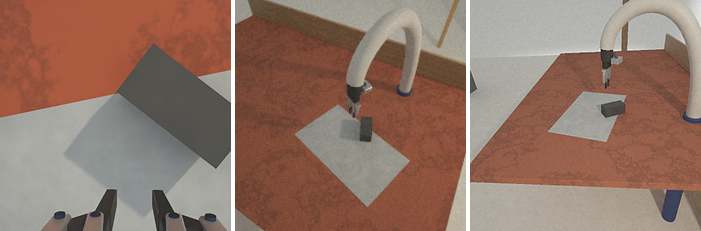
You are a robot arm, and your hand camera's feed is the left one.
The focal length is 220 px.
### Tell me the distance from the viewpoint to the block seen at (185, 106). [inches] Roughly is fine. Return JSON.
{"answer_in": 8}

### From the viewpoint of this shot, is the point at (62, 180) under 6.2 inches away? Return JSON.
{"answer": false}

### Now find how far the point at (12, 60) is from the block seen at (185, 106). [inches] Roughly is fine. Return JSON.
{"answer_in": 8}

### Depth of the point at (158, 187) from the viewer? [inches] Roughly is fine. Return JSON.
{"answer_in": 10}

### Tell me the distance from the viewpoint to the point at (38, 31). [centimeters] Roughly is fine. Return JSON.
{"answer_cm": 26}

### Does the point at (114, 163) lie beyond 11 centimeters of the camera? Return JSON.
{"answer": true}

